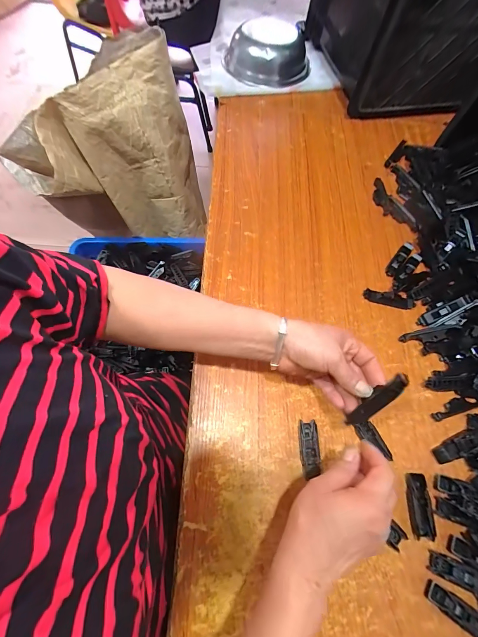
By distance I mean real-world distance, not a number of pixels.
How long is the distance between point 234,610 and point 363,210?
593 mm

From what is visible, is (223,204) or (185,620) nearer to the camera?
(185,620)

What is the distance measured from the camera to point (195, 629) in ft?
0.97

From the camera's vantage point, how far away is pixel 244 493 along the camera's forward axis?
34.8 centimetres

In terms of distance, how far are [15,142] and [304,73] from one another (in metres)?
0.60

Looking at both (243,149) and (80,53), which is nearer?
(243,149)

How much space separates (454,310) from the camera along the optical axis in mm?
428

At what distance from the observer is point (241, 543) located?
32.8cm

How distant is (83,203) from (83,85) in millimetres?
265

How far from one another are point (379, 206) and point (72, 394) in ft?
1.82

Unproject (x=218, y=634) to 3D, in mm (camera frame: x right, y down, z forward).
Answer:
(-21, 320, 297)

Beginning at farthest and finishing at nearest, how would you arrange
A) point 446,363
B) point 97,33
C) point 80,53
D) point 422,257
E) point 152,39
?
point 80,53 → point 97,33 → point 152,39 → point 422,257 → point 446,363

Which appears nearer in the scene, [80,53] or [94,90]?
[94,90]

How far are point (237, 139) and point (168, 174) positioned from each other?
19.0cm

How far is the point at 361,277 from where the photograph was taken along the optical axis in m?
0.48

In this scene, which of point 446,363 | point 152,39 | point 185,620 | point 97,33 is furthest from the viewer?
point 97,33

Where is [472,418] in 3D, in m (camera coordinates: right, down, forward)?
(0.313, 0.134, 0.393)

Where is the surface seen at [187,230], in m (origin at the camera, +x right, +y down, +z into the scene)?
(-0.145, -0.248, 0.821)

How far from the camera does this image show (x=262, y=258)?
48.1cm

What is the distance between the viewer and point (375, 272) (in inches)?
18.92

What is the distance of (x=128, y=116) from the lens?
570 millimetres

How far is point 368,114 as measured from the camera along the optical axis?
1.963 feet

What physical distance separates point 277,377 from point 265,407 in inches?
1.76
